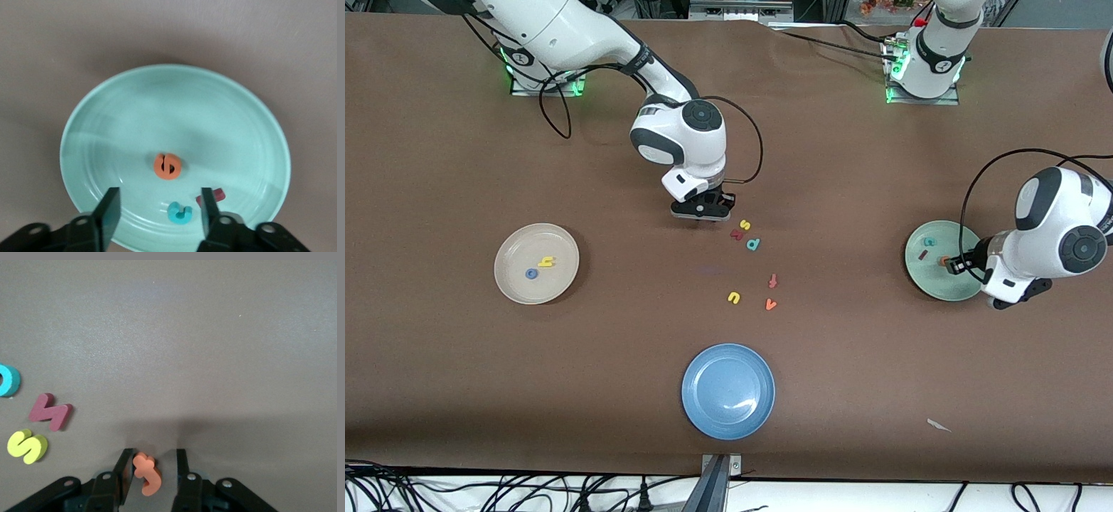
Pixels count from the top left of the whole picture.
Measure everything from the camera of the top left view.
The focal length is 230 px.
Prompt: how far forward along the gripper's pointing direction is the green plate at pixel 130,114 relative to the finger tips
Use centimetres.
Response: 4.8

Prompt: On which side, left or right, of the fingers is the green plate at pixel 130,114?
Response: left

